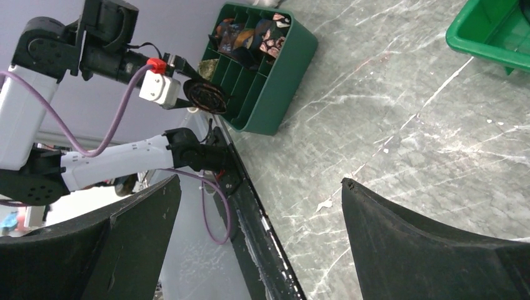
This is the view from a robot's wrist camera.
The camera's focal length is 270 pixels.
approach-axis distance from fingertips to the green divided box seen at column 277, row 78:
0.334 meters
gripper lateral delta to the green divided box seen at column 277, row 78:
right 0.018 meters
